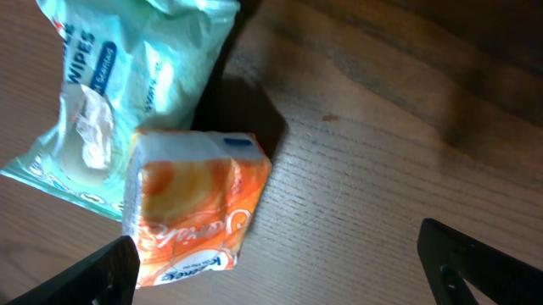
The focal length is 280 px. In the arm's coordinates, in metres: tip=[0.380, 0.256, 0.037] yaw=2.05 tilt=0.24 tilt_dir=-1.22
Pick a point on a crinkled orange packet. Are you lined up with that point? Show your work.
Crinkled orange packet: at (198, 172)
Going straight down, the gripper lands at: (291, 185)
Offset right in the image ≈ -0.028 m
Offset up in the image ≈ 0.024 m
Image right, in the arm's axes = (cos(yaw), sin(yaw)) = (cos(2.05), sin(2.05)) = (-0.461, 0.887)
Image up, in the arm's axes = (-sin(yaw), cos(yaw)) = (-0.887, -0.461)
Move = offset right × image right + offset up × image up = -0.028 × (-0.461, 0.887) + 0.024 × (-0.887, -0.461) = (-0.008, -0.036) m
Target = tip + move = (0.380, 0.256) + (-0.008, -0.036) = (0.372, 0.220) m
Length of the move = √((-0.008)² + (-0.036)²) = 0.037 m
Lined up (within 0.02 m)? 0.037 ≥ 0.02, so no
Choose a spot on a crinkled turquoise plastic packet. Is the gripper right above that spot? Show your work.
Crinkled turquoise plastic packet: at (142, 46)
Going straight down, the gripper lands at: (291, 185)
Offset right in the image ≈ -0.047 m
Offset up in the image ≈ 0.066 m
Image right, in the arm's axes = (cos(yaw), sin(yaw)) = (cos(2.05), sin(2.05)) = (-0.461, 0.887)
Image up, in the arm's axes = (-sin(yaw), cos(yaw)) = (-0.887, -0.461)
Move = offset right × image right + offset up × image up = -0.047 × (-0.461, 0.887) + 0.066 × (-0.887, -0.461) = (-0.037, -0.072) m
Target = tip + move = (0.380, 0.256) + (-0.037, -0.072) = (0.343, 0.184) m
Length of the move = √((-0.037)² + (-0.072)²) = 0.081 m
Lined up (within 0.02 m)? 0.081 ≥ 0.02, so no
